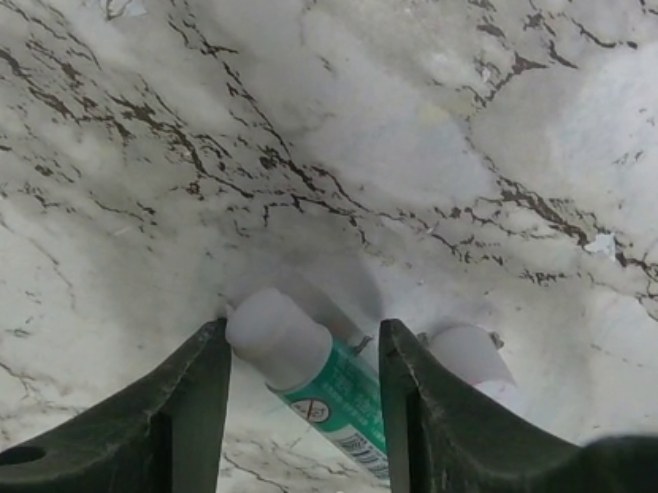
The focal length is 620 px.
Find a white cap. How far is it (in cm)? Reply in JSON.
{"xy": [270, 332], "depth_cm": 13.5}
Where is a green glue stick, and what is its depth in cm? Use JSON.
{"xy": [313, 371], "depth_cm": 13.8}
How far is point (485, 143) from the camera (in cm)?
13.6
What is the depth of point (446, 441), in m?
0.076
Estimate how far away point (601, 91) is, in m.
0.133
